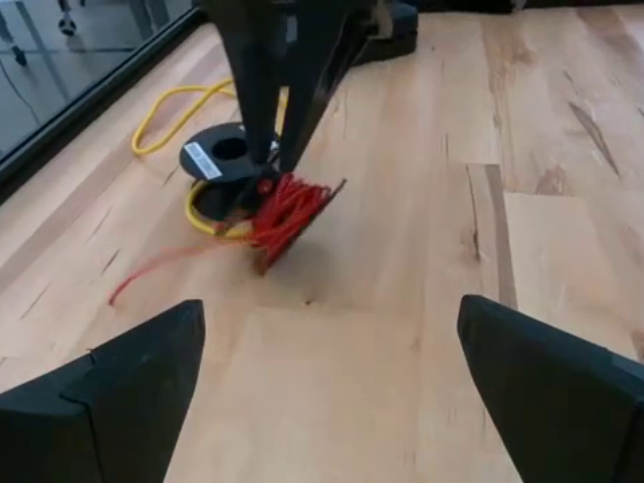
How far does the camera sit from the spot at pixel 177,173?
325 millimetres
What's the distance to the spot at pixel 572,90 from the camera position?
368 millimetres
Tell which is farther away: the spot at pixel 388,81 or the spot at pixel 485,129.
the spot at pixel 388,81
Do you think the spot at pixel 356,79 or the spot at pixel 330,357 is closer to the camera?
the spot at pixel 330,357
